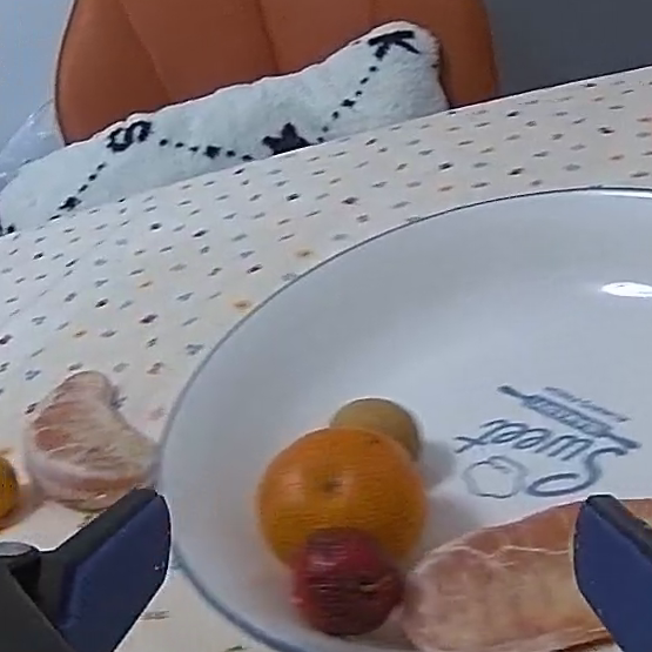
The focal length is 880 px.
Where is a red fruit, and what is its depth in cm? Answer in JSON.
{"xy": [345, 585], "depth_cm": 19.2}
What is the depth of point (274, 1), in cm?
96.5
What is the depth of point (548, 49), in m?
1.893
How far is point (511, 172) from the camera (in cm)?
44.9
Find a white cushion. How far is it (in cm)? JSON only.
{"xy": [378, 81], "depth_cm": 87.0}
